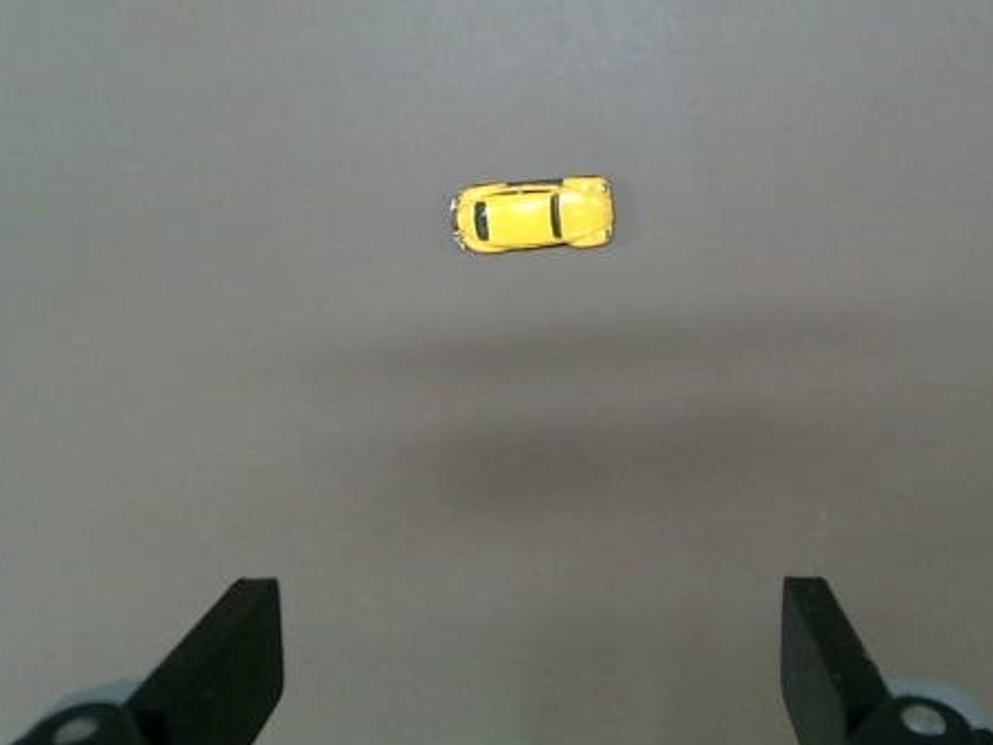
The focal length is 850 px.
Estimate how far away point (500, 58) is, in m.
0.576
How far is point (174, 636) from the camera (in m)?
0.653
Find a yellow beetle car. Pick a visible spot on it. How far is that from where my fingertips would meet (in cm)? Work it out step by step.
Where the fingertips would meet: pixel (534, 591), depth ≈ 16.4 cm
Yellow beetle car: pixel (568, 211), depth ≈ 56.8 cm
Ahead = object depth − fingertip depth = 56.8 − 16.4 = 40.4 cm
Right of the fingertips ≈ -0.2 cm
Down from the fingertips ≈ -10.2 cm
Straight-line distance = √(ahead² + right² + down²) = √(40.4² + (-0.2)² + (-10.2)²) = 41.7 cm
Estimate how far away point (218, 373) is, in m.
0.617
